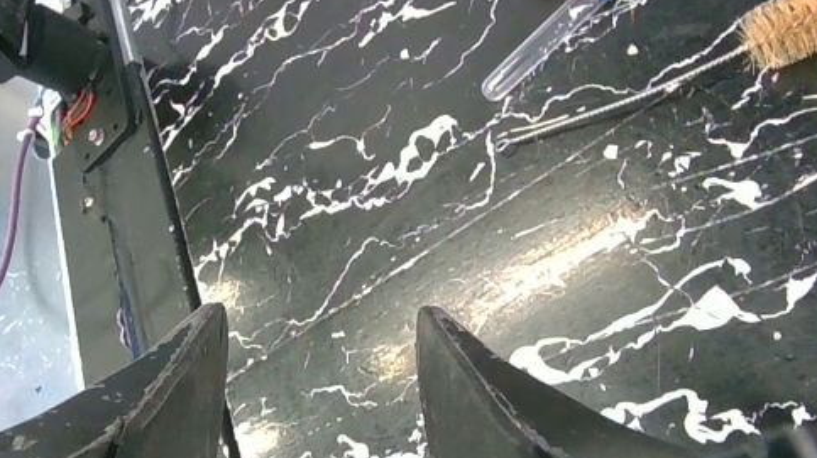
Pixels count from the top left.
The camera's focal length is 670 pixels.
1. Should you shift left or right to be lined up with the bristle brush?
right
